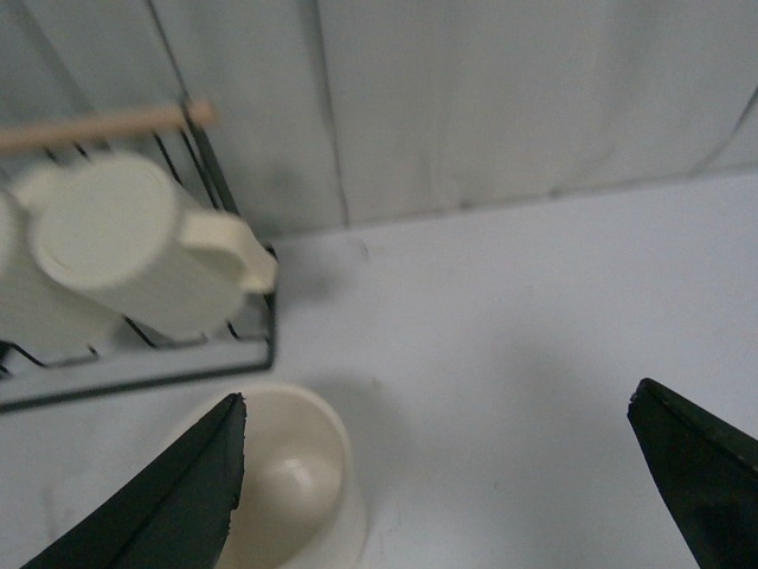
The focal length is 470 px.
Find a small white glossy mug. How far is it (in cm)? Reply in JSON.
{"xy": [43, 317], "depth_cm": 25.4}
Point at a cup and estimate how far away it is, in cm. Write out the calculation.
Location: (122, 237)
Edge pixels: (117, 311), (190, 197)
Span in the image = sqrt((190 - 117)**2 + (311 - 197)**2) = 135 px
Actual span ~ 6.7 cm
Depth = focal length * actual span / span in the image = 470 * 6.7 / 135 = 23.3 cm
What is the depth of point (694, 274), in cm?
35.8
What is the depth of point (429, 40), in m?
0.307
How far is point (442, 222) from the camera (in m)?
0.426
